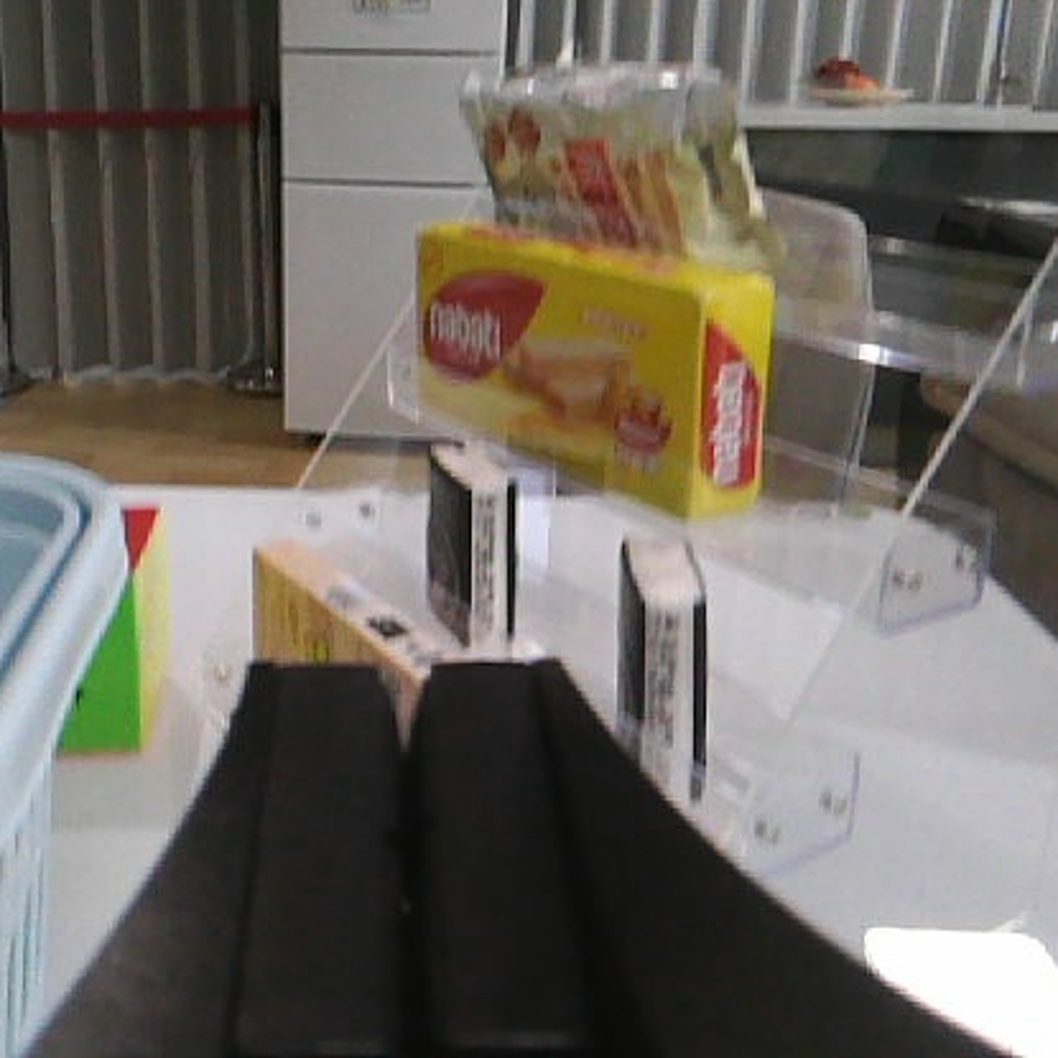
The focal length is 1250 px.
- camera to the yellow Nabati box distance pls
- 0.505 m
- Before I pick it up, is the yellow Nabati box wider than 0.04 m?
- yep
